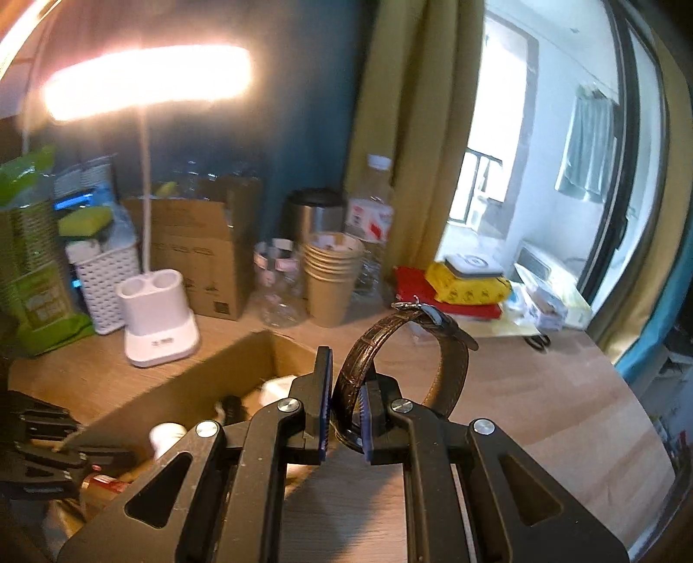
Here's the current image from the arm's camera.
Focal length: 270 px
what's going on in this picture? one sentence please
a black gripper holds up a brown strap loop over a wooden desk with a cardboard box, a lit lamp, paper cups and bottles on it.
Along the viewing direction, how far away is point [143, 214]? (in inches)
The depth is 10.0 in.
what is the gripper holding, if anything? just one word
strap
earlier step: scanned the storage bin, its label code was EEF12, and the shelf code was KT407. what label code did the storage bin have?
it was EEF12
